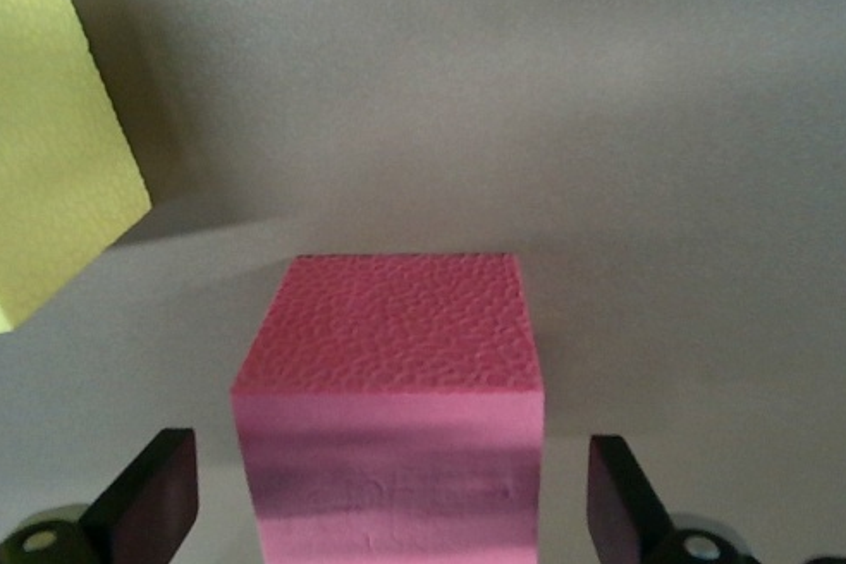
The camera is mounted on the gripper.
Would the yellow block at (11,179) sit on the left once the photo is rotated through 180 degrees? No
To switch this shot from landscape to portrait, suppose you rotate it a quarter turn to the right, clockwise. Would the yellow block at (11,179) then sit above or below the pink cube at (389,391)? Above
